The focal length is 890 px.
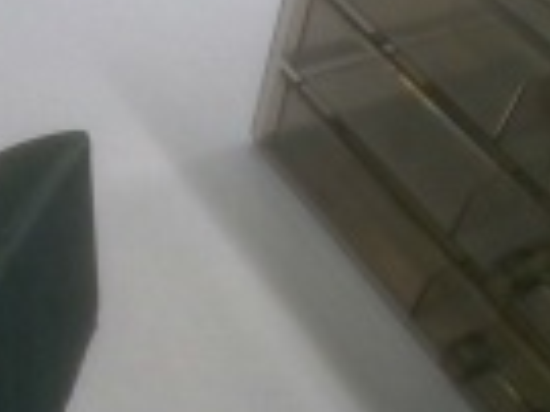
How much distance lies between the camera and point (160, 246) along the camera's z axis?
0.259 meters

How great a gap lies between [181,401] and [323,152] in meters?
0.083

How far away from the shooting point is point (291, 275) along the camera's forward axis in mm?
261

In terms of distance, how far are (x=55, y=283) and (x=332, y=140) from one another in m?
0.185

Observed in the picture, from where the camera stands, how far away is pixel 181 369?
0.234 metres

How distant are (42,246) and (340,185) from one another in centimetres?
18.9

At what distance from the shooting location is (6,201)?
7.9cm

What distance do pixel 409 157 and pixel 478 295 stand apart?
0.040 m

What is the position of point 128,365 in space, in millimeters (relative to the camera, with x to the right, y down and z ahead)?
(-37, 40, 231)

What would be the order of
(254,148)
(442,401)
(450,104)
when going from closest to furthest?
(450,104) < (442,401) < (254,148)

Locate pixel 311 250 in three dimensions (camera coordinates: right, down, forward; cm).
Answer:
(1.1, 1.3, 26.9)

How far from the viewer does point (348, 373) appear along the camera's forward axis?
24.2cm

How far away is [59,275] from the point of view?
0.082m

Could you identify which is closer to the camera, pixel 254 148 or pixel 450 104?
pixel 450 104

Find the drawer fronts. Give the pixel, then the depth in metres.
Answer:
(519, 254), 0.211 metres

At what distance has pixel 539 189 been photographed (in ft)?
0.655

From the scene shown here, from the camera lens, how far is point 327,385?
0.782 feet

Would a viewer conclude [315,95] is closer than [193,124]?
Yes
